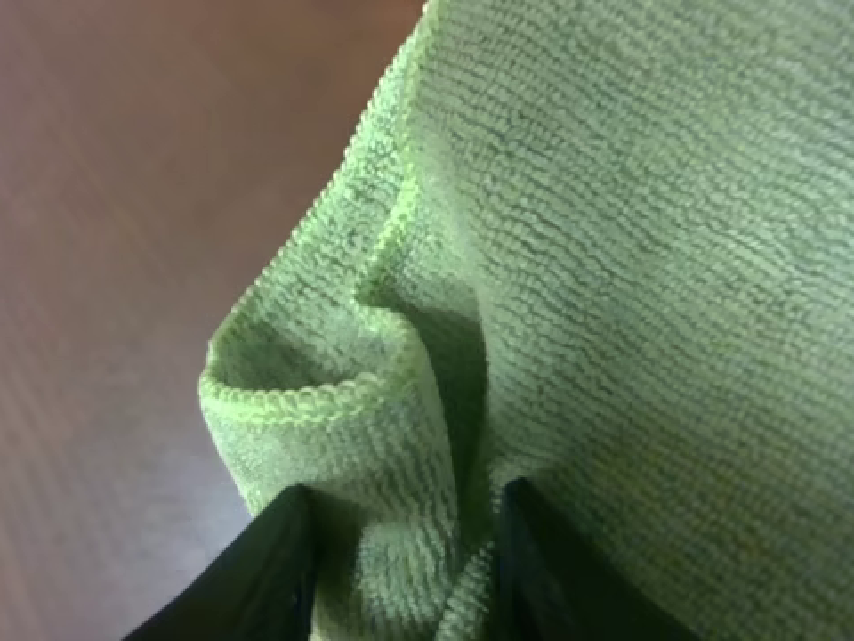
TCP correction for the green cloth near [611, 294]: right by 3.4 cm, up by 3.6 cm
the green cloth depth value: 9.2 cm
